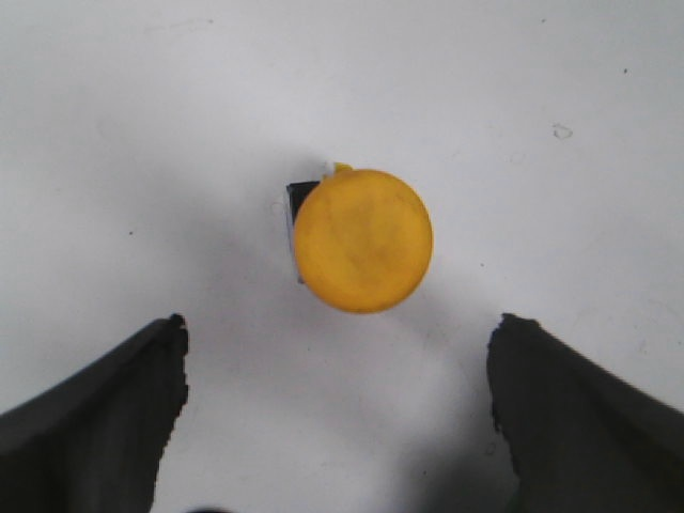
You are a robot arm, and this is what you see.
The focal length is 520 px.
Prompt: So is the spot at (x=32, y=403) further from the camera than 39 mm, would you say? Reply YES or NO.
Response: YES

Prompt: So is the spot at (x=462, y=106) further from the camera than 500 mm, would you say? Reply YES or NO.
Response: NO

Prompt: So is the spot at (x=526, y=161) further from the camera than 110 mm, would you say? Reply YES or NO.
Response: YES

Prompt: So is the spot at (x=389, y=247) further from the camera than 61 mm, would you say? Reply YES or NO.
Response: YES

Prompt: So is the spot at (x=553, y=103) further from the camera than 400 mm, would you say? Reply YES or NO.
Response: NO

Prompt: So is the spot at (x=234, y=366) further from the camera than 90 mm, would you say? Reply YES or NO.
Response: YES

